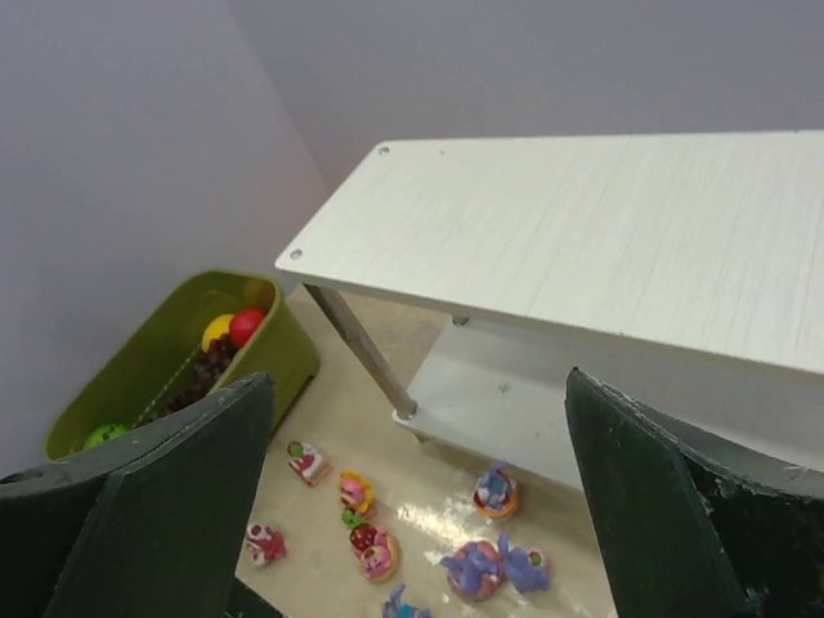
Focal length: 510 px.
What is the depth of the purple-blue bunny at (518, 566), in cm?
51.0
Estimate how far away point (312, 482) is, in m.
0.71
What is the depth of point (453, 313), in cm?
36.6
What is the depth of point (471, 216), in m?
0.41
